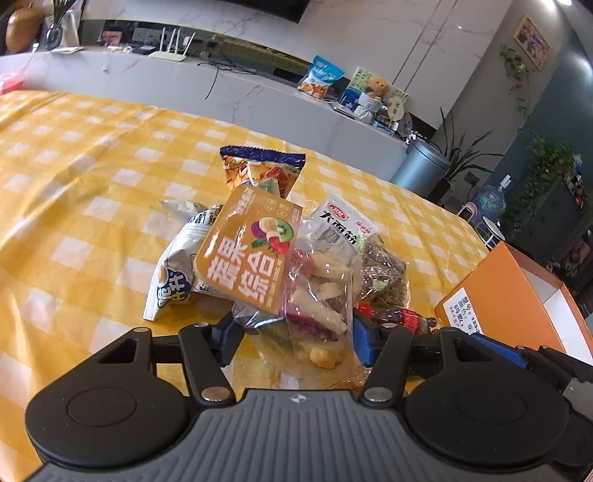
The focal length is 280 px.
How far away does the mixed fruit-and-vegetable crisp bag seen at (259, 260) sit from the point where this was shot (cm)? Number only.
12.0

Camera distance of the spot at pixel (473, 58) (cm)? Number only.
125.7

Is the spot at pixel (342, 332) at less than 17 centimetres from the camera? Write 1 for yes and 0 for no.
1

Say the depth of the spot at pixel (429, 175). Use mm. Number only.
1398

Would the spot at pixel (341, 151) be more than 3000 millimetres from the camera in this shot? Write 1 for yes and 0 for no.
0

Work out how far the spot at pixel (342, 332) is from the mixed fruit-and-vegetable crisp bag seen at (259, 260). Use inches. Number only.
2.1

